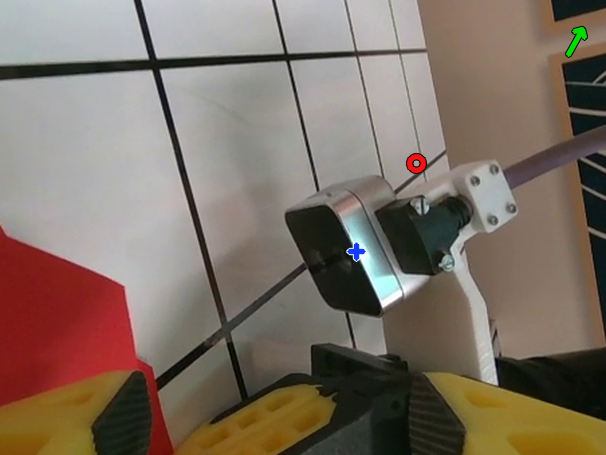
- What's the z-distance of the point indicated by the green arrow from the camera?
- 513 mm.
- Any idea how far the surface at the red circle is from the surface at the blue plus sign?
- 298 mm.
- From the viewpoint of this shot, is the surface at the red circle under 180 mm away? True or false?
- False.
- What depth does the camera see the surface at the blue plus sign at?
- 159 mm.
